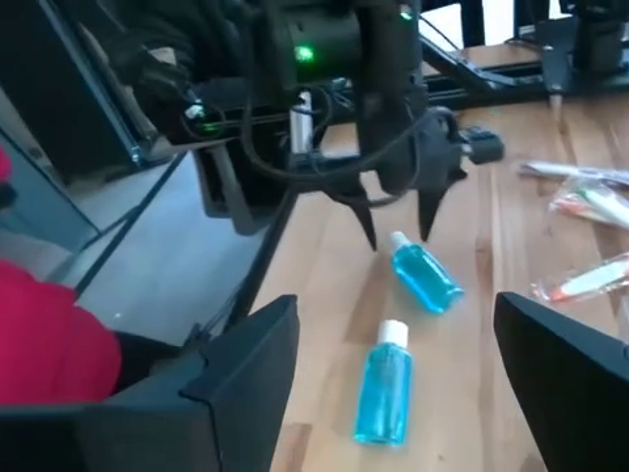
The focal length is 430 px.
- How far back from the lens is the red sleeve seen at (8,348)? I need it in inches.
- 22.6 inches.
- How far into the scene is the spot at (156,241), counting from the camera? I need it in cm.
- 199.3 centimeters, roughly.
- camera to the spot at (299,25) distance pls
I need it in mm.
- 260 millimeters from the camera.
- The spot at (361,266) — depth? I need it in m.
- Roughly 0.409 meters from the viewpoint.
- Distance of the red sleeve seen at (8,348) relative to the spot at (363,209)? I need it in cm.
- Approximately 50.0 centimeters.
